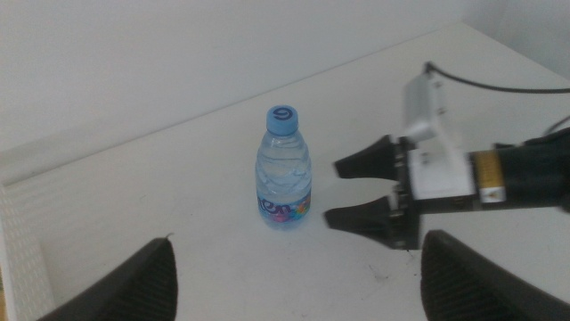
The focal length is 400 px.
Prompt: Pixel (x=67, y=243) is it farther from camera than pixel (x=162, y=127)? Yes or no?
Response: no

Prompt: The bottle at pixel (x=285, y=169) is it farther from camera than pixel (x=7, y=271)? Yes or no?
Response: yes

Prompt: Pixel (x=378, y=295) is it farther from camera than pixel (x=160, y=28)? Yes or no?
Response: no

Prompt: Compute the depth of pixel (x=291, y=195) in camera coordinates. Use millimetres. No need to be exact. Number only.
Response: 447

